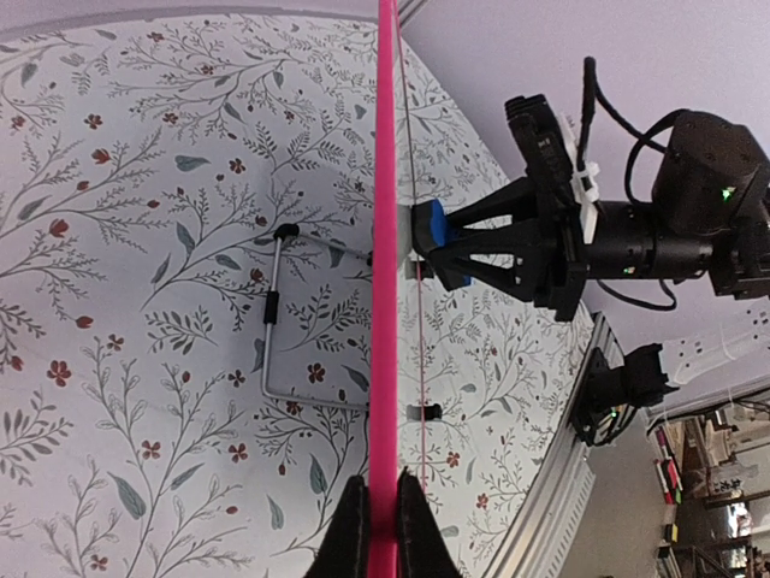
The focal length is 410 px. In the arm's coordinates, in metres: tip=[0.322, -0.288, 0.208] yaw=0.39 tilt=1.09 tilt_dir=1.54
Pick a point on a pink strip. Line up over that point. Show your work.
Pink strip: pixel (383, 438)
Where the gripper would land: (197, 477)
Error right in the picture ≈ -0.007 m (measured in the arm's xy plane; from this camera angle, the point appears right of the landing spot)
Error up in the picture ≈ 0.012 m
Picture right, in the arm's axes = (cos(yaw), sin(yaw)) = (cos(0.39), sin(0.39)) = (0.925, 0.380)
Picture up, in the arm's axes = (-sin(yaw), cos(yaw)) = (-0.380, 0.925)
Move = error right × picture right + error up × picture up = -0.007 × (0.925, 0.380) + 0.012 × (-0.380, 0.925) = (-0.011, 0.008) m
Goal = tip + move = (0.322, -0.288) + (-0.011, 0.008) = (0.311, -0.280) m
Distance to move = √((-0.011)² + 0.008²) = 0.014 m
Lined up to begin with (within 0.02 m)? 0.014 < 0.02, so yes
